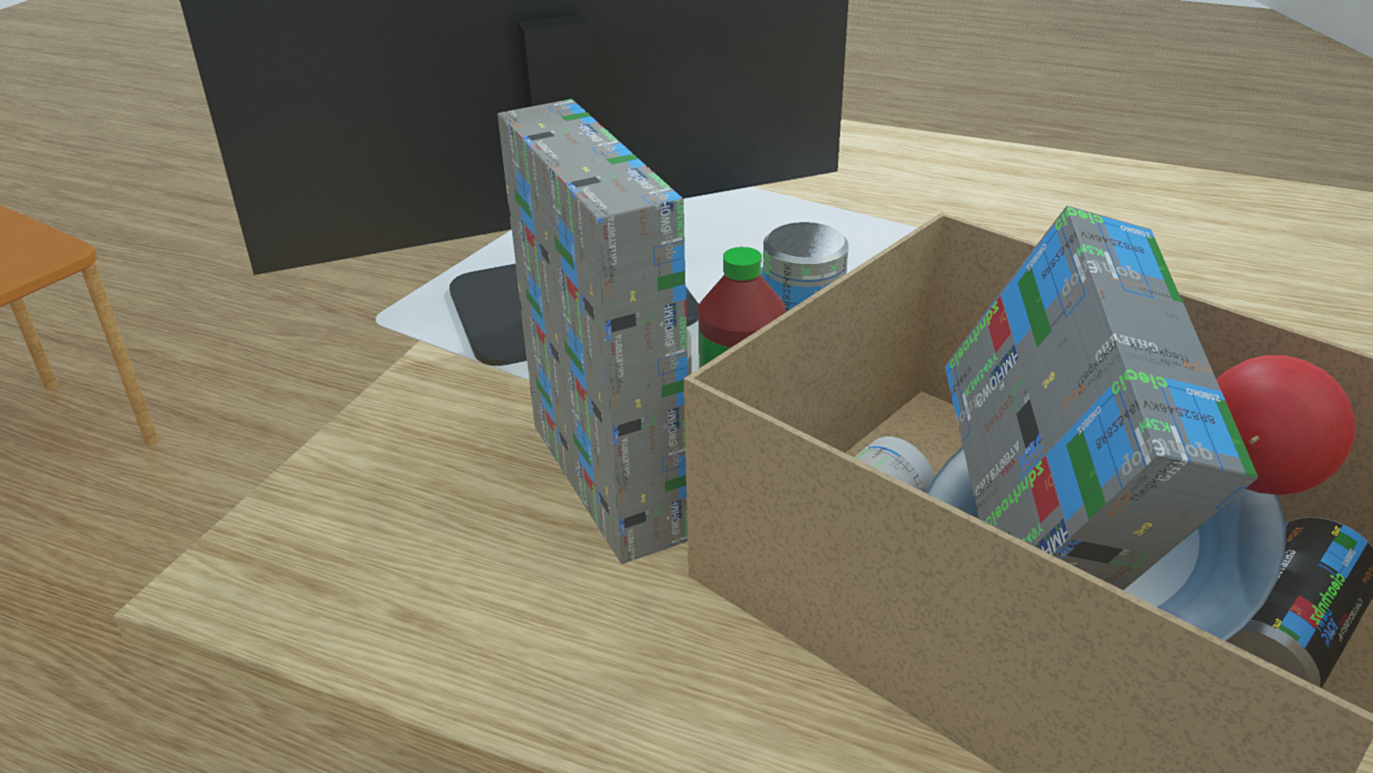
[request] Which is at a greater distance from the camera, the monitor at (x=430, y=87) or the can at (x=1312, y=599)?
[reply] the monitor
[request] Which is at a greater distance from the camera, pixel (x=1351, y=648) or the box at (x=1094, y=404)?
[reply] pixel (x=1351, y=648)
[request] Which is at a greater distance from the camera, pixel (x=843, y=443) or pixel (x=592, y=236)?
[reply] pixel (x=843, y=443)
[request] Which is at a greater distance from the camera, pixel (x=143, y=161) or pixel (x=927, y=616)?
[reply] pixel (x=143, y=161)
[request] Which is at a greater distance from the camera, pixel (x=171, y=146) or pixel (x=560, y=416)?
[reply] pixel (x=171, y=146)
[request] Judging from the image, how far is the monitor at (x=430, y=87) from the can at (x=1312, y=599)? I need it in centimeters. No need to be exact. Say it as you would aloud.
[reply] seventy-five centimetres
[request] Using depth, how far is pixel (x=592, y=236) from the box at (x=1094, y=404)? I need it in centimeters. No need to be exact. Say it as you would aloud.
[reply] thirty centimetres
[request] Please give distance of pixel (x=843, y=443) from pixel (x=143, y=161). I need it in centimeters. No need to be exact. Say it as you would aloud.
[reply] three hundred forty centimetres
